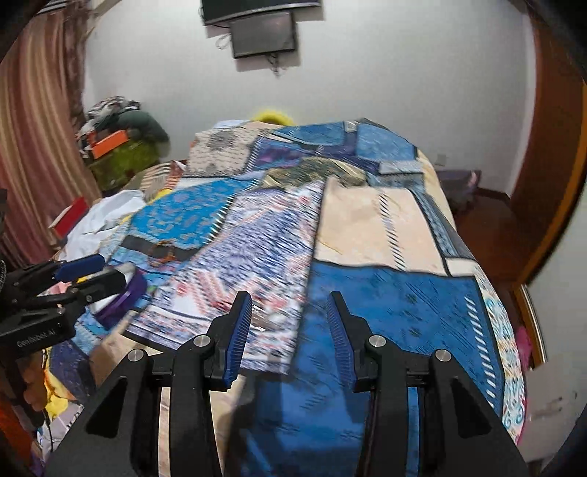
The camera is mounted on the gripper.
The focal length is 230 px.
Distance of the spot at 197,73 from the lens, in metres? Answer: 1.167 metres
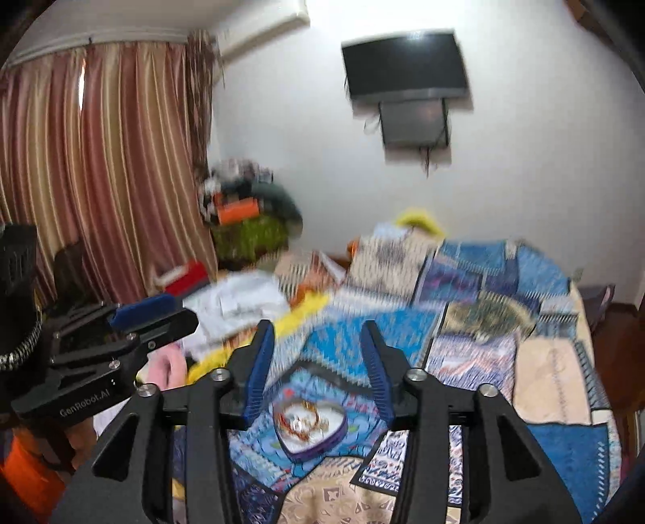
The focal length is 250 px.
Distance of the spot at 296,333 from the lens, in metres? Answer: 0.497 metres
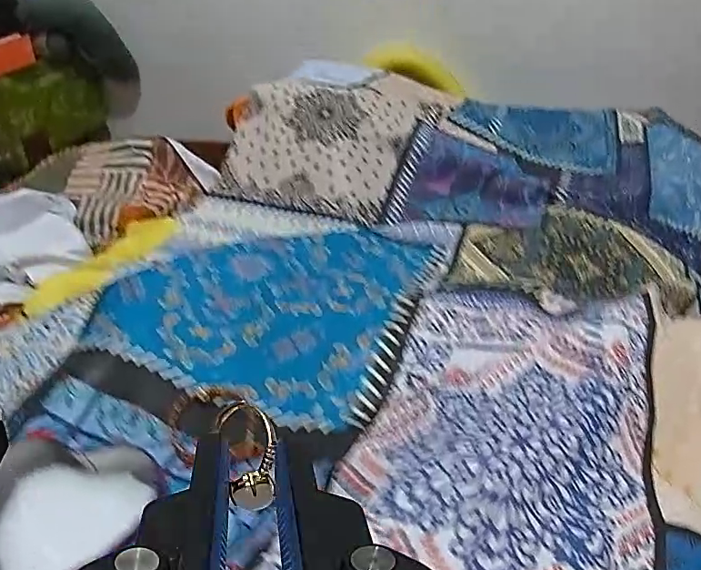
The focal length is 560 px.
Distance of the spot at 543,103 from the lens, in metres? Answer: 1.418 metres
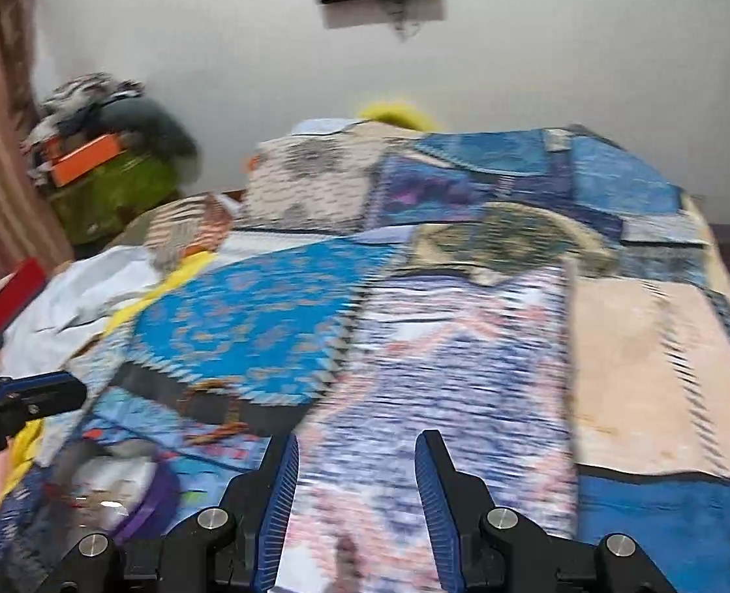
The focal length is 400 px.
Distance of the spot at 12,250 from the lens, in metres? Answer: 1.258 metres
